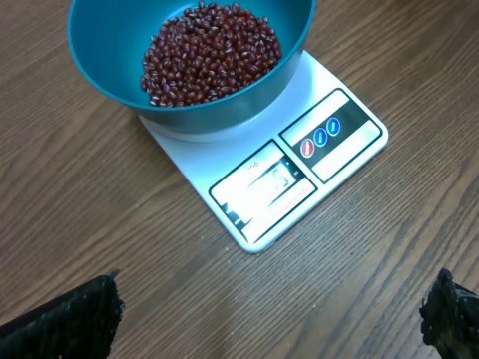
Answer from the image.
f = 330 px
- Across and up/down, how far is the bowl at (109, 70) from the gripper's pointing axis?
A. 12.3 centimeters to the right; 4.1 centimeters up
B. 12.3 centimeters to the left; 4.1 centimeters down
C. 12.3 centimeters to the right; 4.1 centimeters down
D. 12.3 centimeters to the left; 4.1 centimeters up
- D.
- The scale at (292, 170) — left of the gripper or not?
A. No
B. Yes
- A.
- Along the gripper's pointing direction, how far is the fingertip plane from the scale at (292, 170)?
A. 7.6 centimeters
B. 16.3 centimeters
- B.
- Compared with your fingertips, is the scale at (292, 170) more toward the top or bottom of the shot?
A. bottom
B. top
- B.
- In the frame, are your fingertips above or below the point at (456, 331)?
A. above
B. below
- A.
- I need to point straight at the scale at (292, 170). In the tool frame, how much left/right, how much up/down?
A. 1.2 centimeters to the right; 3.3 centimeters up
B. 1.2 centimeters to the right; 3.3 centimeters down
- B.
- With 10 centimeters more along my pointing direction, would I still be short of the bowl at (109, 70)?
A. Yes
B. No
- A.
